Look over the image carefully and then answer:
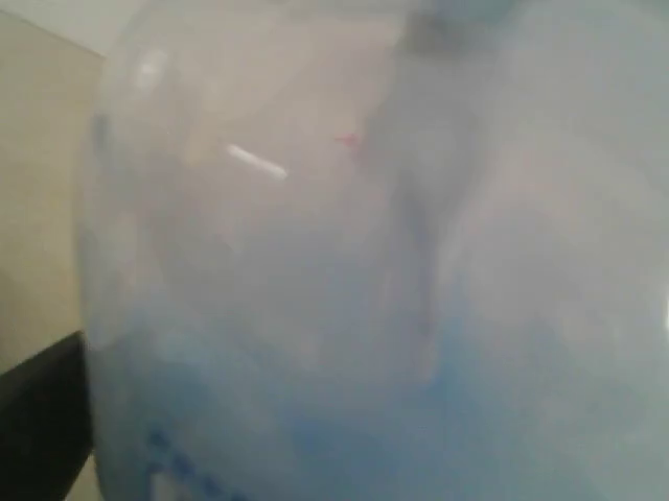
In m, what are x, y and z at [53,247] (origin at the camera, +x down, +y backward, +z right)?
(0.010, -0.295, -0.158)

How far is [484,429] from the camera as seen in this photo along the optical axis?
0.258 ft

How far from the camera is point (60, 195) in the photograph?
1.126ft

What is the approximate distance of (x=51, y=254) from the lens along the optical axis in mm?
290

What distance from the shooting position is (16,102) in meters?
0.463

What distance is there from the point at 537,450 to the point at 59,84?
0.566m

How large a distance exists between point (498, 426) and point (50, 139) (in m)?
0.427

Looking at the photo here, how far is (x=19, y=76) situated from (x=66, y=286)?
1.171ft

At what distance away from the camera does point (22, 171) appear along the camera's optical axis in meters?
0.362

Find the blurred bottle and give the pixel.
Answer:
[366, 262]

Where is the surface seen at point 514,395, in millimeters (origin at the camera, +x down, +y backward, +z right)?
(79, -247, 87)

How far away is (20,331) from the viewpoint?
0.238 meters

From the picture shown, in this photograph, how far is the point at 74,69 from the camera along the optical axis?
56.7 centimetres

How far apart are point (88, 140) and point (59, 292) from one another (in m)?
0.196

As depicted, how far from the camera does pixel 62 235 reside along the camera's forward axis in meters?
0.307
